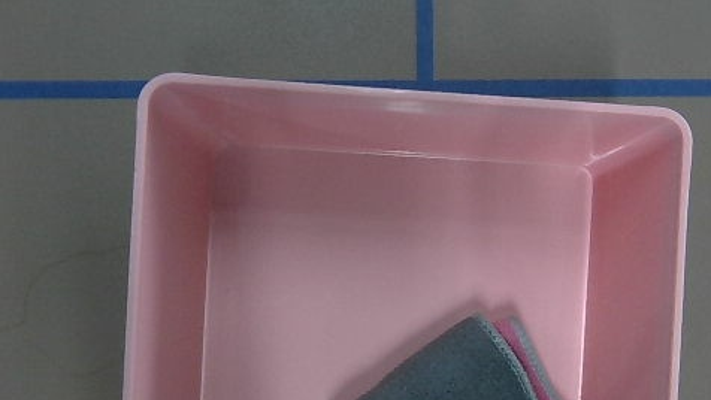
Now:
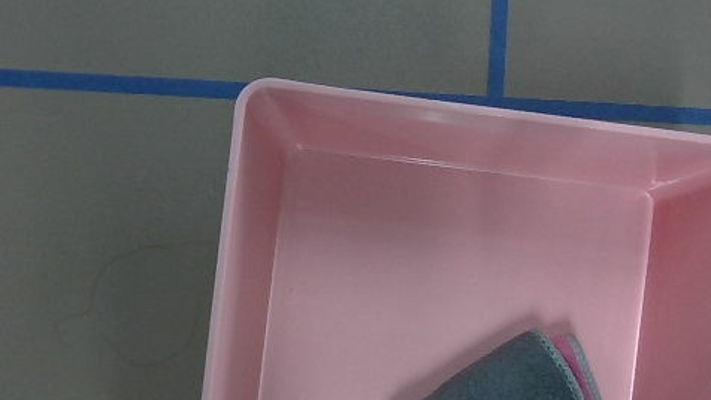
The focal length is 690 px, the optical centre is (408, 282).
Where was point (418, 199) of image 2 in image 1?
[352, 189]
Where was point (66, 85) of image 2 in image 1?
out of view
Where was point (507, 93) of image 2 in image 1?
[436, 76]
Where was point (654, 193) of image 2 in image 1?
[592, 168]
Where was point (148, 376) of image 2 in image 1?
[87, 386]
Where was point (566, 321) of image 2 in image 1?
[510, 304]
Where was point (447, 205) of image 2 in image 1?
[382, 193]
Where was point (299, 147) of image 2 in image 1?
[226, 142]
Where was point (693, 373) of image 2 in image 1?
[634, 350]
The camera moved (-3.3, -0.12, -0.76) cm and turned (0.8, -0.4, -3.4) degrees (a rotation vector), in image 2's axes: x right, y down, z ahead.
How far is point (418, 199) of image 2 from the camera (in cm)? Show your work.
Same point in image 1: (352, 189)
Lens distortion: small
With the camera's turn undone = (352, 189) rotated by (-0.8, 0.4, 3.4) degrees = (362, 196)
Parallax in x = 362 - 418 = -56 px
Pixels from centre = 362 - 408 = -46 px
Depth = (focal length * move right - pixels from centre * move ahead) / parallax = (690 * (-3.3) - (-46) * (-0.76)) / (-56) = (-2277 - 34.96) / (-56) = -2311.96 / (-56) = 41.3 cm
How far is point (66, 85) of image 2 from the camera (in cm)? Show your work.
Same point in image 1: out of view, so can't triangulate
Depth by eye ~ 40.1 cm
